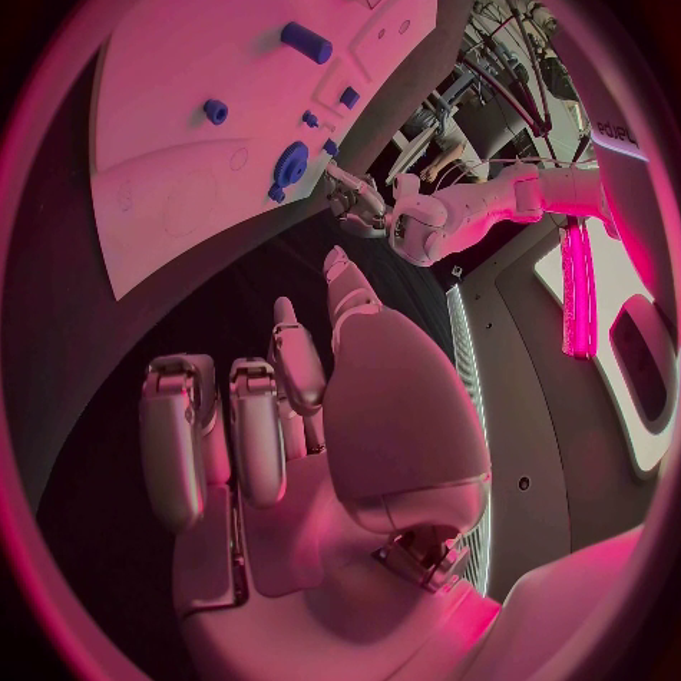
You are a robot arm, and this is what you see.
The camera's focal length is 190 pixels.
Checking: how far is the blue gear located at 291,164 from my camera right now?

Approx. 0.7 ft.

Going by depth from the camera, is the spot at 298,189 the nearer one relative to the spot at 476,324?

Yes.

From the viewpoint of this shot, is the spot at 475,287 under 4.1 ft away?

No.

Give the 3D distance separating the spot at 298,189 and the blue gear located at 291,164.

Approx. 0.4 ft.

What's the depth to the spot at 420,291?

Approx. 6.7 ft.

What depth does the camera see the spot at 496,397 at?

Approx. 4.2 ft.

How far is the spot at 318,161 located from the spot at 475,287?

Approx. 8.6 ft.

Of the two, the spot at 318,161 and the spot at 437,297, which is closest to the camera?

The spot at 318,161.

